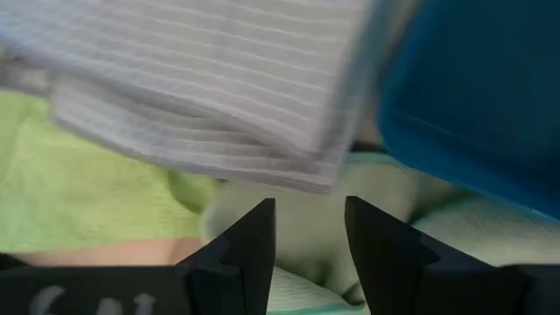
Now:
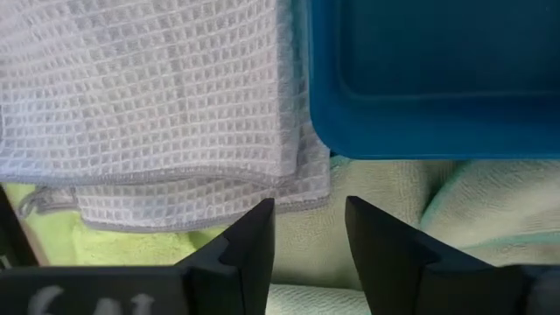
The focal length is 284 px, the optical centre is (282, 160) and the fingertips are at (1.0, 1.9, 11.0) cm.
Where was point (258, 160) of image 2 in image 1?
[288, 127]
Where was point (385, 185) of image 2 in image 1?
[380, 195]
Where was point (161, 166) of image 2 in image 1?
[172, 93]
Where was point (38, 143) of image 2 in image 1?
[31, 7]
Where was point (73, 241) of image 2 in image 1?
[17, 133]
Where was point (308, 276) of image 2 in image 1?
[286, 257]
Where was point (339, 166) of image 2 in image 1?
[349, 163]
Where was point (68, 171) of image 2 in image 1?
[61, 52]
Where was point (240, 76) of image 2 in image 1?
[302, 38]
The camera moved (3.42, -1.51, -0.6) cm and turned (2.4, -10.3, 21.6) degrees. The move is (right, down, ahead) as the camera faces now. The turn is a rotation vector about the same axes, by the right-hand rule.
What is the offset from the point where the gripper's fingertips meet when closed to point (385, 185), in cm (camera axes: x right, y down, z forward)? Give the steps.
In image 1: (380, 195)
Lens distortion: small
Corrected for the turn = (380, 195) rotated by (-2.4, 10.3, -21.6) degrees = (450, 158)
Disparity in x = 450 - 385 = 65 px
Pixels from centre = 450 - 282 = 168 px
Depth = (focal length * move right - pixels from centre * move ahead) / disparity = (284 * 3.42 - 168 * (-0.6)) / 65 = (971.28 - (-100.8)) / 65 = 1072.08 / 65 = 16.5 cm
Right of the camera = (x - centre x) * depth / focal length = (385 - 282) * 16.5 / 284 = 6.0 cm
Down from the camera = (y - centre y) * depth / focal length = (185 - 160) * 16.5 / 284 = 1.5 cm
From the fingertips = (right, down, depth) - fingertips = (6.0, 1.5, 16.5) - (1.0, 1.9, 11.0) = (5.0, -0.4, 5.5) cm
If I closed now, would that point be between the fingertips? no
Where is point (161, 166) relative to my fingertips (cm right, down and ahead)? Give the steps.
In image 1: (172, 93)
Lens distortion: small
Corrected for the turn = (172, 93) rotated by (-2.4, 10.3, -21.6) degrees = (213, 142)
Disparity in x = 213 - 161 = 52 px
Pixels from centre = 213 - 282 = -69 px
Depth = (focal length * move right - pixels from centre * move ahead) / disparity = (284 * 3.42 - (-69) * (-0.6)) / 52 = (971.28 - 41.4) / 52 = 929.88 / 52 = 17.9 cm
Right of the camera = (x - centre x) * depth / focal length = (161 - 282) * 17.9 / 284 = -7.6 cm
Down from the camera = (y - centre y) * depth / focal length = (166 - 160) * 17.9 / 284 = 0.4 cm
From the fingertips = (right, down, depth) - fingertips = (-7.6, 0.4, 17.9) - (1.0, 1.9, 11.0) = (-8.6, -1.5, 6.9) cm
If I closed now, would that point be between the fingertips? no
